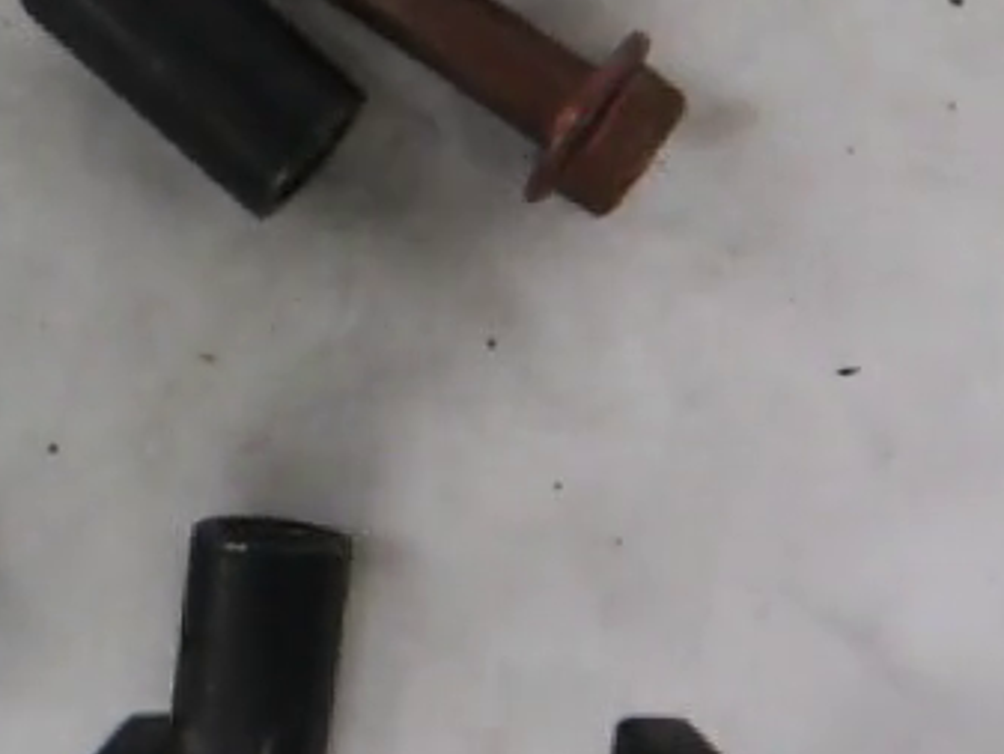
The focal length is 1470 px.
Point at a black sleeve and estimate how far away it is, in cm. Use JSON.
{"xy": [254, 683], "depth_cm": 15.6}
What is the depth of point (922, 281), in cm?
16.6
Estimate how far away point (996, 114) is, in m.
0.164
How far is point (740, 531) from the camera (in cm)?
16.8
